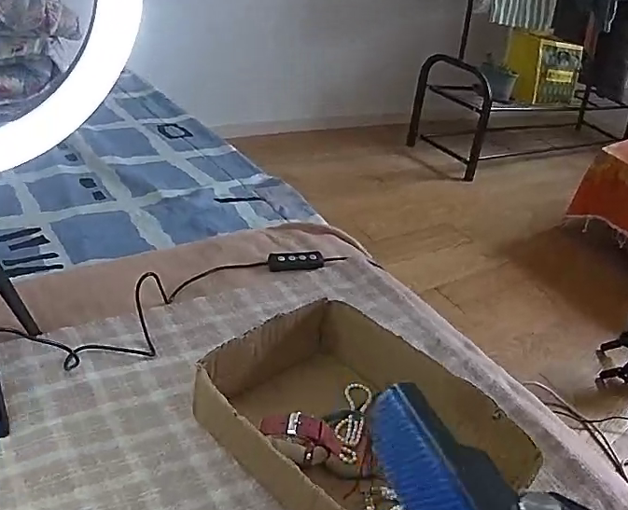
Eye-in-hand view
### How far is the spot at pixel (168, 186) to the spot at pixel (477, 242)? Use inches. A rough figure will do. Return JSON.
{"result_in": 39}

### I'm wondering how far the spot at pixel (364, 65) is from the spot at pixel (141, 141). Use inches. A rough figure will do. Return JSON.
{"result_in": 52}

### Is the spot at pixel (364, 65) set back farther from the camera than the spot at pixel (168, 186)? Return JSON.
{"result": true}

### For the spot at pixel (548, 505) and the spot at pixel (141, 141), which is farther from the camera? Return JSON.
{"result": "spot at pixel (141, 141)"}

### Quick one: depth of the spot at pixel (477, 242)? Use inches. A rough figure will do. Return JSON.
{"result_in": 62}

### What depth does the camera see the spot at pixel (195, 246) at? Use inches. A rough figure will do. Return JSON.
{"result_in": 28}

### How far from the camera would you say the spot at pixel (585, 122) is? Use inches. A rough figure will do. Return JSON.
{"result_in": 120}

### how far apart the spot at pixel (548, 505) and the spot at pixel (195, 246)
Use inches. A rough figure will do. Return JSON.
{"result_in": 26}

